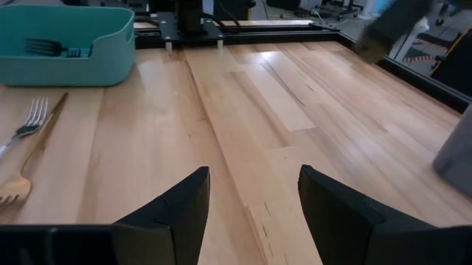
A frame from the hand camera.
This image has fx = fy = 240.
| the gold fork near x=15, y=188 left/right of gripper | Left. |
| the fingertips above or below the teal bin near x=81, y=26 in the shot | Below. |
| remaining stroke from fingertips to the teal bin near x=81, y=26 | 34 centimeters. |
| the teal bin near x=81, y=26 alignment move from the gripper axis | Left: 27 centimeters, then up: 8 centimeters. |
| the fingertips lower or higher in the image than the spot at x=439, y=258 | Higher. |
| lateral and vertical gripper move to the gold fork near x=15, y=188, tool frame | Left: 21 centimeters, then down: 7 centimeters. |
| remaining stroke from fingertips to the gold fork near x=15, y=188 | 9 centimeters. |
